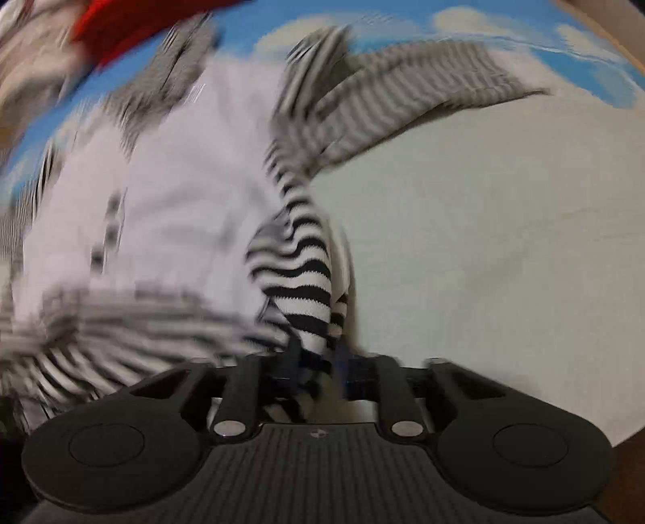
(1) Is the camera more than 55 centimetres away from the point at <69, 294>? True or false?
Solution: False
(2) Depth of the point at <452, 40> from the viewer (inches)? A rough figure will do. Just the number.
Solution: 13
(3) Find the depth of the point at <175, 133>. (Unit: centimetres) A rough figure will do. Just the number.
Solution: 32
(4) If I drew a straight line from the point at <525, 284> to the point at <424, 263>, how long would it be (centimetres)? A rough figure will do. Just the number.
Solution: 9
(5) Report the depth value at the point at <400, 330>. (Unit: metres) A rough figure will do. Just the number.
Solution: 0.20
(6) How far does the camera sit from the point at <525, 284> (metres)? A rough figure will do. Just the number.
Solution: 0.19
